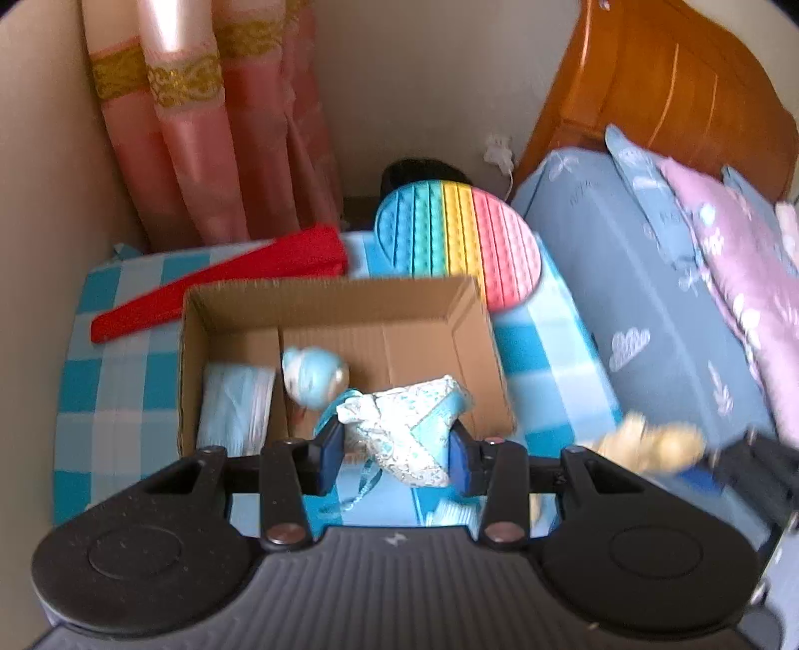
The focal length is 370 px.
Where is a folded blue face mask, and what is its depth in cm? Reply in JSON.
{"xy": [235, 406], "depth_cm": 24.5}
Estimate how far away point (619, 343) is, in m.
0.694
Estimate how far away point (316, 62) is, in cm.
71.9
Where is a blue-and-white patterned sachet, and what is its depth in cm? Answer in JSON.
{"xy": [407, 424], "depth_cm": 13.2}
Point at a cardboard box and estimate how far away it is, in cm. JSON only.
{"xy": [464, 321], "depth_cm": 31.4}
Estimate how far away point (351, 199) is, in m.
1.131
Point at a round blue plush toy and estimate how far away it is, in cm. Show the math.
Pixel: (311, 376)
Opposite edges: (283, 378), (348, 380)
Size in pixels = √((348 − 283)² + (380 − 378)²) = 65 px
Physical size ≈ 4.8 cm
Depth = focal length × physical size / size in pixels = 370 × 4.8 / 65 = 27.3 cm
